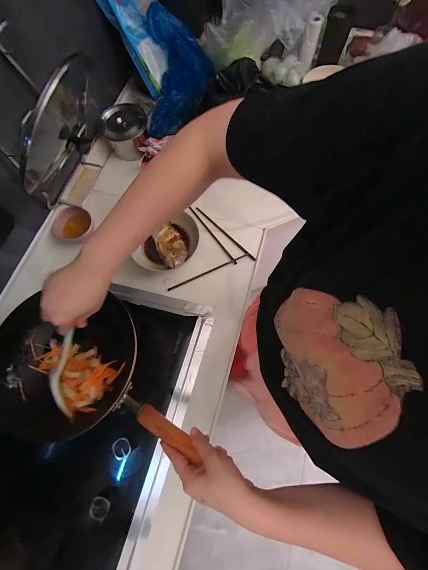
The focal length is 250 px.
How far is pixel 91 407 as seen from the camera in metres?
0.51

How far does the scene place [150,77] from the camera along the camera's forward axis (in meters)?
0.81

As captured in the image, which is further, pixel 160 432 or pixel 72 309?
pixel 160 432

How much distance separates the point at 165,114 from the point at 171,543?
4.345ft

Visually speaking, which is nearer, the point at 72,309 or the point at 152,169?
the point at 152,169

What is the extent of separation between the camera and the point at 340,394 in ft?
0.83

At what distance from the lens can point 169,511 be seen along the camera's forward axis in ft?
2.59

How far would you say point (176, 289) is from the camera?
2.231ft

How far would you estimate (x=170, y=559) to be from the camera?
0.70m

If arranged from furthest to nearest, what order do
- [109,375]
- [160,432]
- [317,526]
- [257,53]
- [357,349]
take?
[257,53] > [109,375] > [160,432] > [317,526] > [357,349]

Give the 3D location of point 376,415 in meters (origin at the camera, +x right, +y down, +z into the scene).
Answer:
(0.148, 0.119, 0.224)

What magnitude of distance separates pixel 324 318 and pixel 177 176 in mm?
241

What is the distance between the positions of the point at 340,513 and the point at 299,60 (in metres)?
1.21

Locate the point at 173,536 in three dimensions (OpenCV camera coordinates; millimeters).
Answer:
(-124, 770, 751)

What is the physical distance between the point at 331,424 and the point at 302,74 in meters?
1.07

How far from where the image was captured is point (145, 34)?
749mm

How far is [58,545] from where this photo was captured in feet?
1.61

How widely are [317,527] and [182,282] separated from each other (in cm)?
53.8

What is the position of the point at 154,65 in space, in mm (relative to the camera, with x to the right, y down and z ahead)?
(-191, -707, 795)

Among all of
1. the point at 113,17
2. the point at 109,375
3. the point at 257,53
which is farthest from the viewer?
the point at 257,53

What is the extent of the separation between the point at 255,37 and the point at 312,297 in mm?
854

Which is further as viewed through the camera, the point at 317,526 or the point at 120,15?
the point at 120,15

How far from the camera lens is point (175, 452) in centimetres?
37.8
